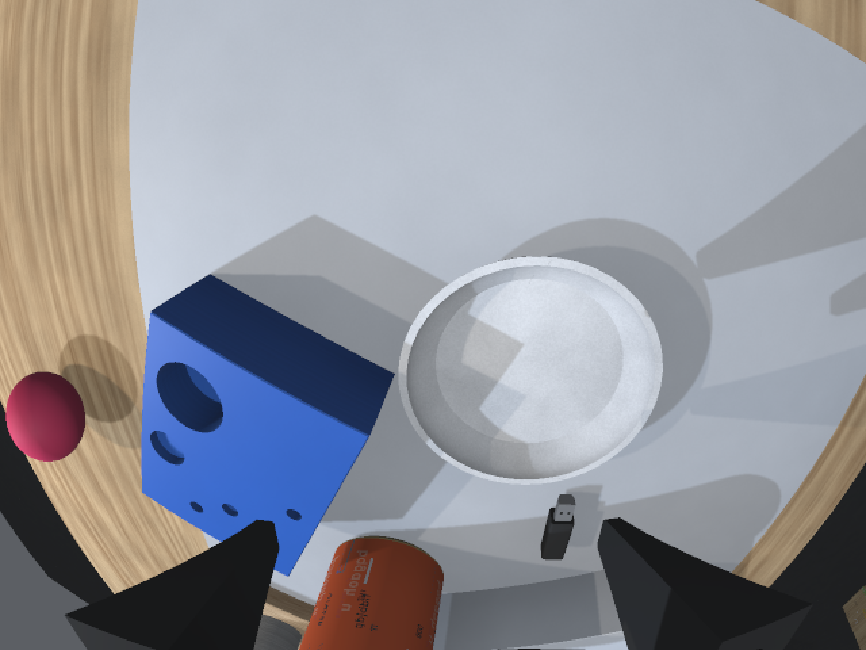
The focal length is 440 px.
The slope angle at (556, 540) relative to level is 1°.
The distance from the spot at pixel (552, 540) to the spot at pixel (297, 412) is 13.8cm.
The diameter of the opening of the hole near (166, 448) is 1.9cm.
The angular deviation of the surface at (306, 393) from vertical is 1°.
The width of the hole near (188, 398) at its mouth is 3.2cm.
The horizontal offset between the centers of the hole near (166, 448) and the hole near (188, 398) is 3.8cm.
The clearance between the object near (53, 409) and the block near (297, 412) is 6.7cm.
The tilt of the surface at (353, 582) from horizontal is 90°.
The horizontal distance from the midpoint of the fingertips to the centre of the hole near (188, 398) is 10.0cm.
